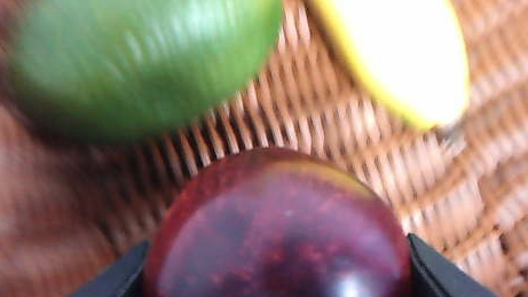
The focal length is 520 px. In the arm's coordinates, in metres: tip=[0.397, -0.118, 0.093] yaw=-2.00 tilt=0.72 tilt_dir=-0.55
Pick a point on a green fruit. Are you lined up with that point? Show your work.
Green fruit: at (146, 36)
Spot straight below the gripper: (284, 253)
Offset right in the picture ≈ -0.037 m
Offset up in the picture ≈ 0.057 m
Picture right, in the arm's axes = (cos(yaw), sin(yaw)) = (cos(-2.00), sin(-2.00)) = (-0.416, -0.909)
Picture up, in the arm's axes = (-sin(yaw), cos(yaw)) = (0.909, -0.416)
Move = offset right × picture right + offset up × picture up = -0.037 × (-0.416, -0.909) + 0.057 × (0.909, -0.416) = (0.067, 0.010) m
Target = tip + move = (0.397, -0.118) + (0.067, 0.010) = (0.464, -0.108) m
Distance to move = √(0.067² + 0.010²) = 0.068 m
Lined up (within 0.02 m)? 0.068 ≥ 0.02, so no
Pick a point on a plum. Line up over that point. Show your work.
Plum: at (277, 276)
Spot straight below the gripper: (284, 253)
Offset right in the picture ≈ -0.005 m
Offset up in the picture ≈ -0.008 m
Picture right, in the arm's axes = (cos(yaw), sin(yaw)) = (cos(-2.00), sin(-2.00)) = (-0.416, -0.909)
Picture up, in the arm's axes = (-sin(yaw), cos(yaw)) = (0.909, -0.416)
Move = offset right × picture right + offset up × picture up = -0.005 × (-0.416, -0.909) + (-0.008) × (0.909, -0.416) = (-0.005, 0.008) m
Target = tip + move = (0.397, -0.118) + (-0.005, 0.008) = (0.392, -0.110) m
Distance to move = √((-0.005)² + 0.008²) = 0.009 m
Lined up to begin with (within 0.02 m)? 0.009 < 0.02, so yes
